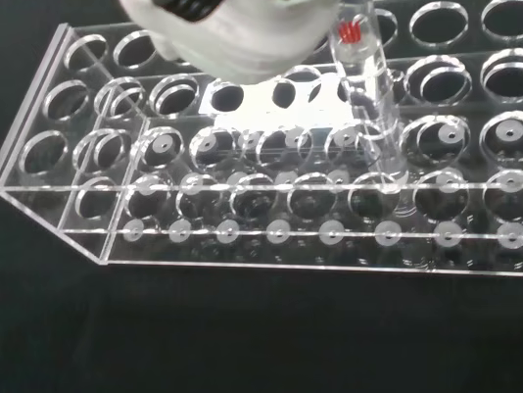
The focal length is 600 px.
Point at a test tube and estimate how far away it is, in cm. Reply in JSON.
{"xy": [356, 43], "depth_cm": 17.6}
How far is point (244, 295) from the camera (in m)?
0.248
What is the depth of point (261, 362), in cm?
23.2
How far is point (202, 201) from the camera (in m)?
0.269
